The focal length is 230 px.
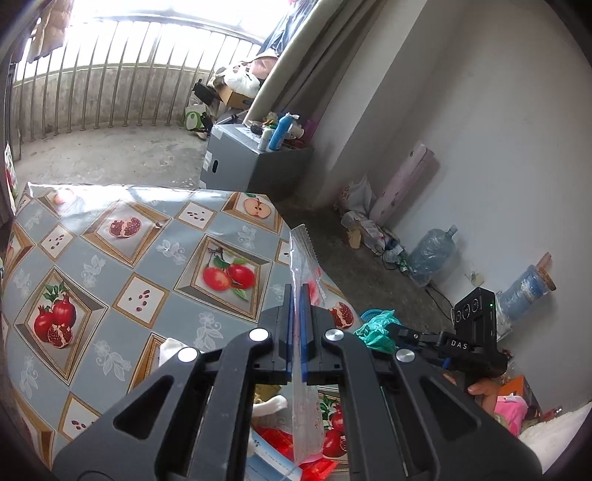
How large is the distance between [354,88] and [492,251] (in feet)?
4.919

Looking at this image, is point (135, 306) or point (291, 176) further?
point (291, 176)

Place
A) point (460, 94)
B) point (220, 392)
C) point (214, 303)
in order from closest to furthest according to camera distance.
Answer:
1. point (220, 392)
2. point (214, 303)
3. point (460, 94)

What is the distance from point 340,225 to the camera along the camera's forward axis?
5.203 ft

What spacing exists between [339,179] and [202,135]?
1240 millimetres

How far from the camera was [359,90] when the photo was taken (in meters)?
1.153

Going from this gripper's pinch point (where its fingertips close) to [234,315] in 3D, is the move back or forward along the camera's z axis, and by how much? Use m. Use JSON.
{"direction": "forward", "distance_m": 0.171}

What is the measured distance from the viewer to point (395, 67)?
3.291 feet

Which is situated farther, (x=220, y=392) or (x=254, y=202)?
(x=254, y=202)

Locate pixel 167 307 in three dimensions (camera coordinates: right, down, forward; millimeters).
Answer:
(-179, 98, 262)

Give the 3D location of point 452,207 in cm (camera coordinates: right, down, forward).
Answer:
(115.4, -21.1, 141.4)

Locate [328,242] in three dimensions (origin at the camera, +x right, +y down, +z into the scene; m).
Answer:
(0.179, 0.038, 1.380)

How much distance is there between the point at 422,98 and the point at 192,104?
6.662ft

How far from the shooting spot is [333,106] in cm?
130.7

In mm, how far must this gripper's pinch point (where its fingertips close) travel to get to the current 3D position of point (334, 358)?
61

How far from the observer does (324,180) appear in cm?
147.8

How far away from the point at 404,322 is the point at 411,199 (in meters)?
0.974

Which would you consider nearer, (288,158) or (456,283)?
(288,158)

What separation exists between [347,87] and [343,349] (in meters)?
1.525

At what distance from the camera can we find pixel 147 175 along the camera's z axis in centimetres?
113.1

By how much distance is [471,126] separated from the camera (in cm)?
116.1

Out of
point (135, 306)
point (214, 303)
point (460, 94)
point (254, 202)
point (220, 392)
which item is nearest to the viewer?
point (220, 392)

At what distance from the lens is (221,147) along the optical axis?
1.039 m

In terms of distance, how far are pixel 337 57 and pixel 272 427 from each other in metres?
1.695

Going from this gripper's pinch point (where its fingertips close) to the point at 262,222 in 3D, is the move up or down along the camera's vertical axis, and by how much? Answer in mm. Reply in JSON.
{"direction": "up", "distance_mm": 63}

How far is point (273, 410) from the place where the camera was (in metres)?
0.171

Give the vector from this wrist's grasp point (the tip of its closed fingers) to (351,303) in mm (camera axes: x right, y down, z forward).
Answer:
(263, 305, 949)
